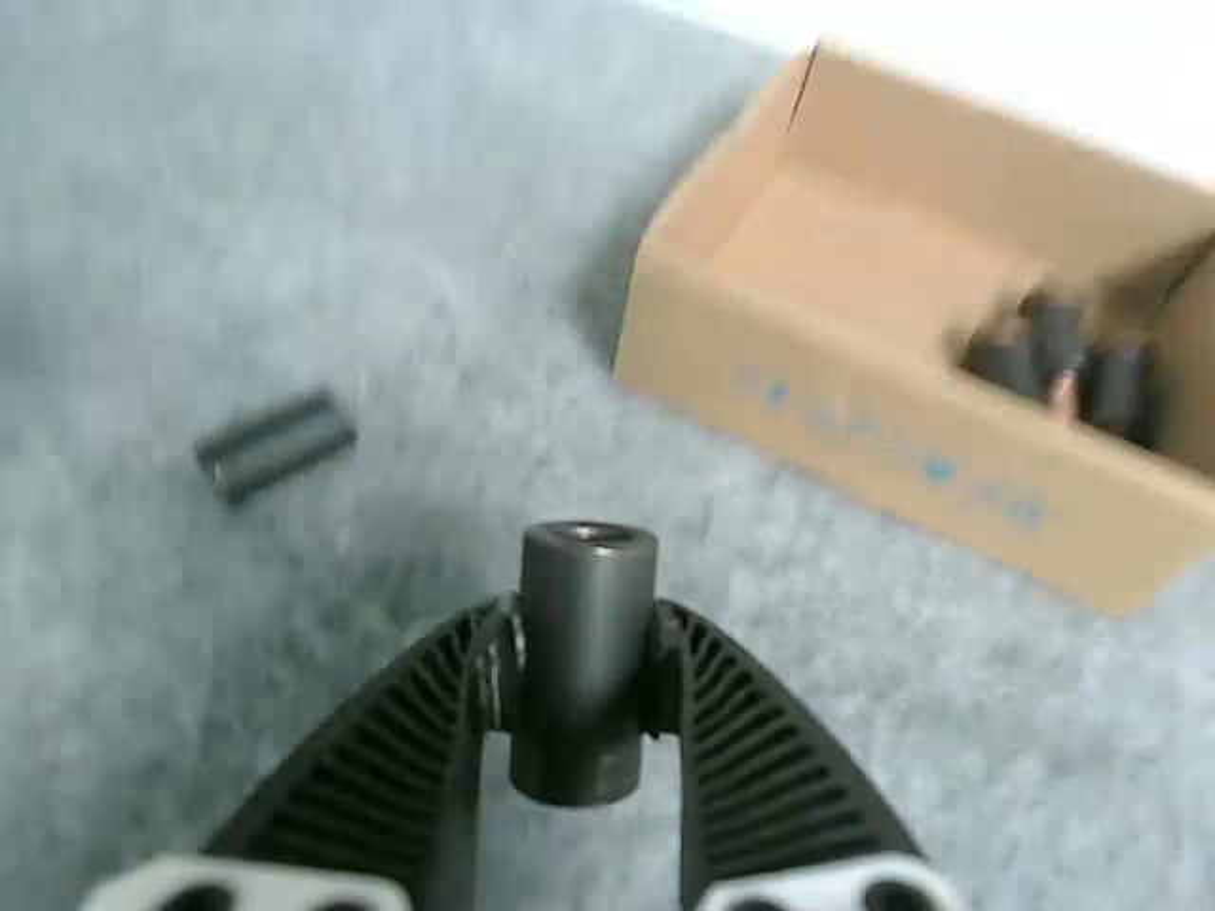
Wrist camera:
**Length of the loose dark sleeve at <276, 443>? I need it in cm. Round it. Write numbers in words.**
three centimetres

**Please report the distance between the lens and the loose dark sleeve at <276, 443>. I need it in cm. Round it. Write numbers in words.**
twenty centimetres

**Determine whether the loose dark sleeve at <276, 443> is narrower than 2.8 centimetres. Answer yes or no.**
yes

